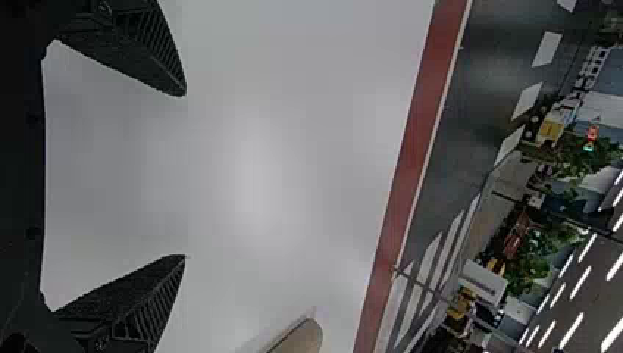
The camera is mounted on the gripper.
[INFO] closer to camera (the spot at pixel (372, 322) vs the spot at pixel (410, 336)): The spot at pixel (372, 322)
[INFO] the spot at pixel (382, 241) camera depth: 3.04 meters
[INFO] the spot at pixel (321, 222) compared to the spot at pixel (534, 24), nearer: The spot at pixel (321, 222)
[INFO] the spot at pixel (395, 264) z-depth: 3.63 meters
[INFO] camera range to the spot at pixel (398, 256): 3.58 meters
